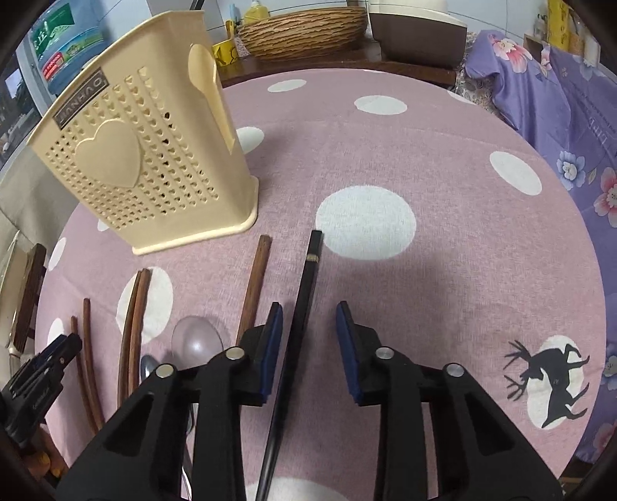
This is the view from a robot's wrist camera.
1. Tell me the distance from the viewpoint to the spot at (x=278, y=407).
0.102 m
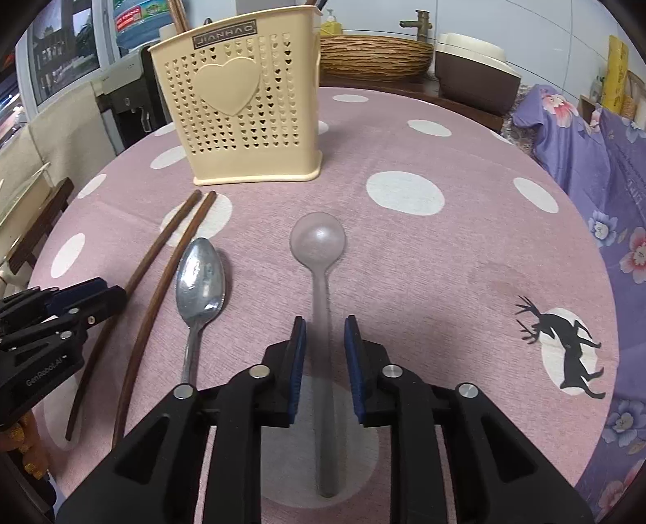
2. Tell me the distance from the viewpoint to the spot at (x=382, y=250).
0.164 m
